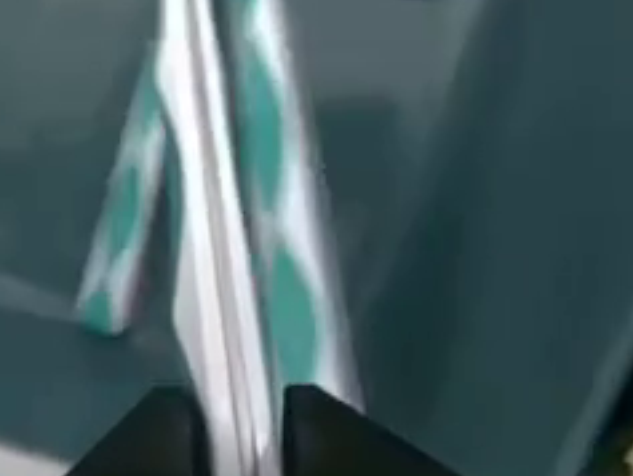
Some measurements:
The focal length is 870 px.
is the camera less than 30 cm away from the spot at pixel column 596, row 60 Answer: Yes.
is the spot at pixel column 311, row 6 behind the spot at pixel column 583, row 330 depth-wise Answer: Yes.
In this picture, how far from the camera is the spot at pixel column 396, row 161? Answer: 20.0 cm.
Tell me the distance between the spot at pixel column 396, row 161 and the spot at pixel column 596, row 60. Answer: 4.9 cm.
How much distance separates the camera from the spot at pixel column 86, row 279? Answer: 19.0 cm.
distance camera the spot at pixel column 113, row 172 Answer: 18.9 cm.
Need depth of the spot at pixel column 375, row 327 from the camera. Answer: 20.3 cm.
